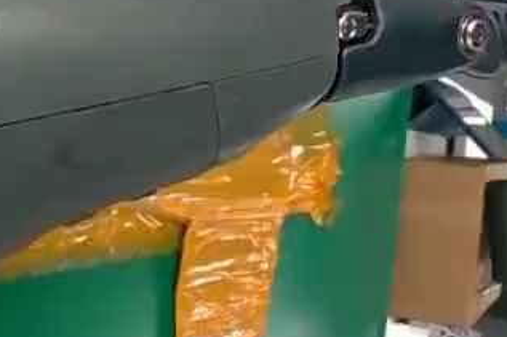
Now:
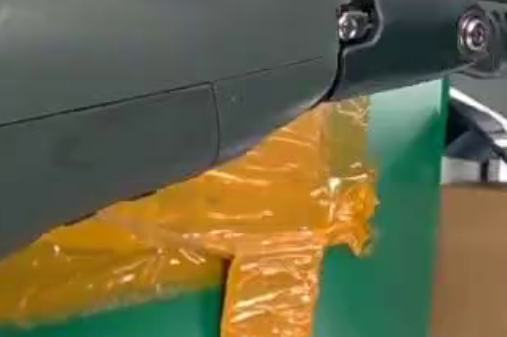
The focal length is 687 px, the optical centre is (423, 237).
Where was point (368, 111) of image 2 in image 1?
hidden
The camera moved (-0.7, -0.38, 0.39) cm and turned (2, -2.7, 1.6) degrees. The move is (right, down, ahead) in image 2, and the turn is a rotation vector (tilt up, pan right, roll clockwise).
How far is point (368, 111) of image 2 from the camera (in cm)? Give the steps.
Match in image 1: hidden, so can't triangulate
Estimated depth ≈ 66.4 cm
